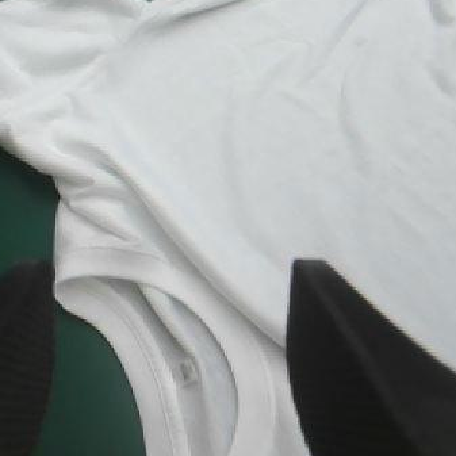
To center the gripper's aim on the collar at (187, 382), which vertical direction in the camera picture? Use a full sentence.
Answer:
As shown by the wrist cam, the gripper reaches the collar at (187, 382) in aim by moving down.
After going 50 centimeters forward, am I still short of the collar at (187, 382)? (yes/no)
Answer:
no
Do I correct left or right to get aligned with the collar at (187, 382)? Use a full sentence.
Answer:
For alignment with the collar at (187, 382), the direction of travel is right.
